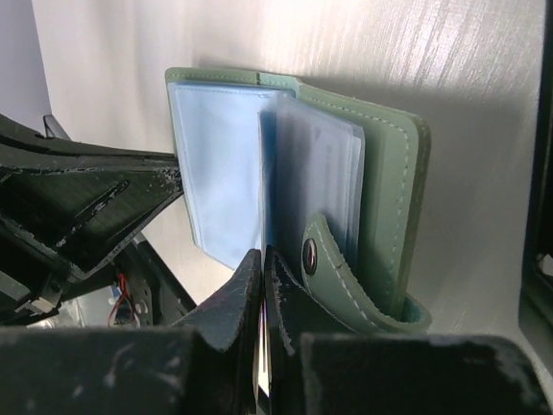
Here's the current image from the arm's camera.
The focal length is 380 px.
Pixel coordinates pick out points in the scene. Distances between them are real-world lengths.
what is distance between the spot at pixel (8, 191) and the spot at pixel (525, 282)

21.1 centimeters.

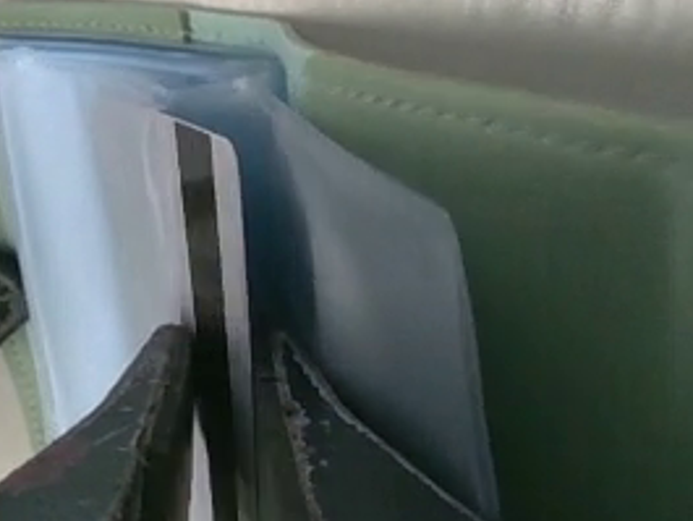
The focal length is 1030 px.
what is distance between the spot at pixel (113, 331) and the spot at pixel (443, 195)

7.5 centimeters.

